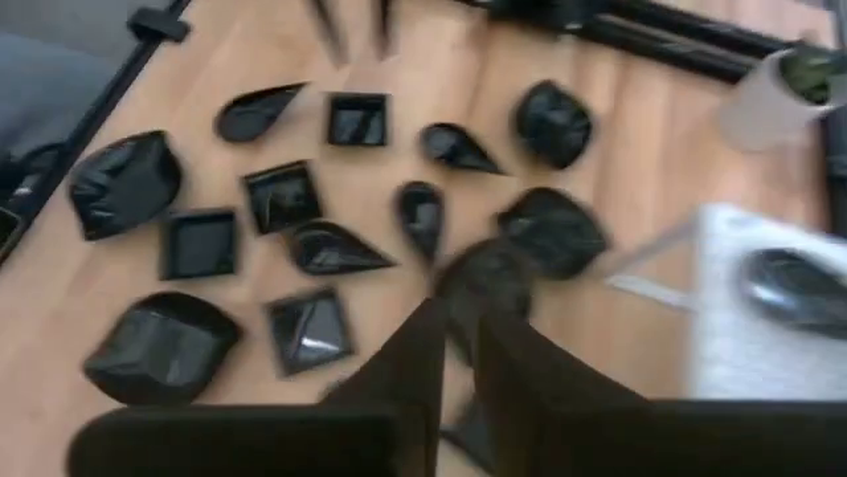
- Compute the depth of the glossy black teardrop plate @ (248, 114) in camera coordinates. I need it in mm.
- about 407 millimetres
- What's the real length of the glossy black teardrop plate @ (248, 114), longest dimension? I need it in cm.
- about 8.8 centimetres
